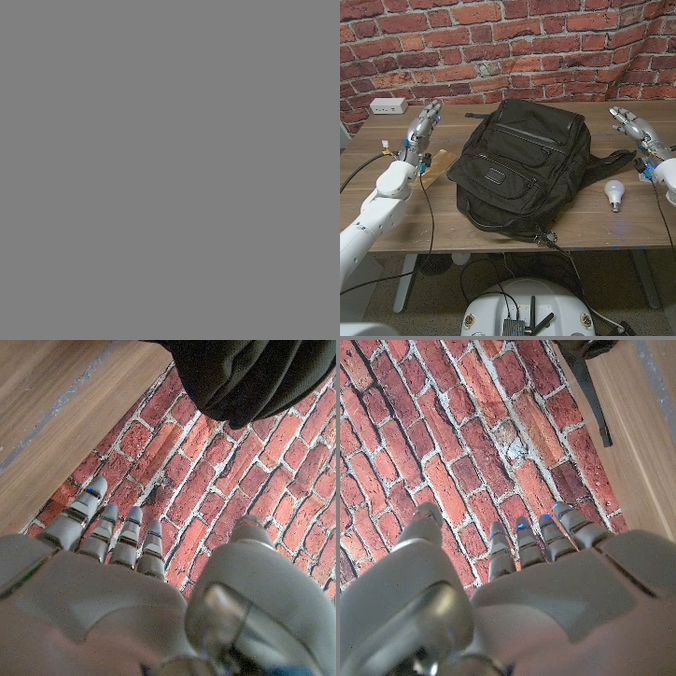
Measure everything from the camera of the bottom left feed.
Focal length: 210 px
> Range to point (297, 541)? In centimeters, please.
It's 67.1 centimeters away.
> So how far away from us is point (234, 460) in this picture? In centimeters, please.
The camera is 62.2 centimeters from point (234, 460).
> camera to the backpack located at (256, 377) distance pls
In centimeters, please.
That's 15.8 centimeters.
